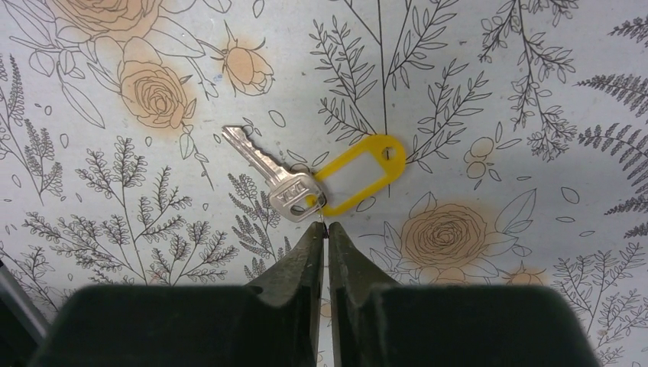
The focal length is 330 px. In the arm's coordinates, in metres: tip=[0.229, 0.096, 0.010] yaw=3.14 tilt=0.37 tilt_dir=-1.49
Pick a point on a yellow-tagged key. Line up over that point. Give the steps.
Yellow-tagged key: at (381, 145)
Spot straight below the gripper: (326, 217)
Offset right in the picture: about 0.024 m
Offset up in the picture: about 0.037 m
Picture right, in the arm's axes = (cos(yaw), sin(yaw)) = (cos(3.14), sin(3.14)) = (-1.000, 0.002)
Picture up, in the arm's axes = (-sin(yaw), cos(yaw)) = (-0.002, -1.000)
Move = offset right * picture right + offset up * picture up = 0.024 * (-1.000, 0.002) + 0.037 * (-0.002, -1.000) = (-0.024, -0.037) m
Goal = tip + move = (0.229, 0.096) + (-0.024, -0.037) = (0.205, 0.059) m
Length of the move = sqrt((-0.024)^2 + (-0.037)^2) = 0.044 m
Lined up to begin with (within 0.02 m)? 0.044 >= 0.02, so no
